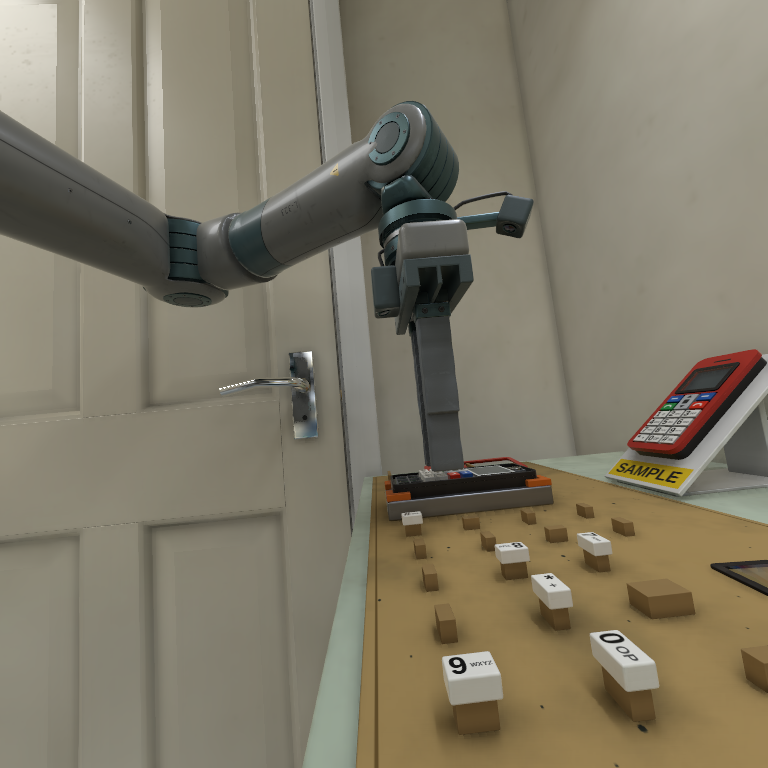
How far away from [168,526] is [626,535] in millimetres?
640

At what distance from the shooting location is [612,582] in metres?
0.153

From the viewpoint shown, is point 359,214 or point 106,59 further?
point 106,59

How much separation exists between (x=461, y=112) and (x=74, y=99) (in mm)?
784

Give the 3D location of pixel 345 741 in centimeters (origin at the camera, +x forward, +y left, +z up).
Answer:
(9.3, 1.1, -9.8)

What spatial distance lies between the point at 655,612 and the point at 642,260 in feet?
1.712

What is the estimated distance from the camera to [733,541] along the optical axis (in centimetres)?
18.3

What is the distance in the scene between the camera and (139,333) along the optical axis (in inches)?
23.30

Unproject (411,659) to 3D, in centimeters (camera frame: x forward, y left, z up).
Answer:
(11.6, -0.9, -9.5)

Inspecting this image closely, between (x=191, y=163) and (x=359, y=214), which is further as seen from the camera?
(x=191, y=163)

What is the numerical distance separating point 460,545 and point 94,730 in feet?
2.369

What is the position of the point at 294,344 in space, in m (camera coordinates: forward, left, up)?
(0.593, 0.157, 0.069)

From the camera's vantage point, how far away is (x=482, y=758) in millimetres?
81

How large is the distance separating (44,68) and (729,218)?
3.748 ft

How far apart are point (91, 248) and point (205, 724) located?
2.267 ft

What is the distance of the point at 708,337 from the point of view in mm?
402

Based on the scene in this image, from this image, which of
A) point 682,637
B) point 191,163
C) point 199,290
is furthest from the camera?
point 191,163

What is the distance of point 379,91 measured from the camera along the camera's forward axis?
77.5 cm

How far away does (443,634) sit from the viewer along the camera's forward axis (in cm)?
12.3

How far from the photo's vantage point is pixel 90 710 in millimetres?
522

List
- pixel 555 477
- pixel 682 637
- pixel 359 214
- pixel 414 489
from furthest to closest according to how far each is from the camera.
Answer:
1. pixel 555 477
2. pixel 359 214
3. pixel 414 489
4. pixel 682 637

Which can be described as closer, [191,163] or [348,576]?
[348,576]

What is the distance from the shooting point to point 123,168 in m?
0.623
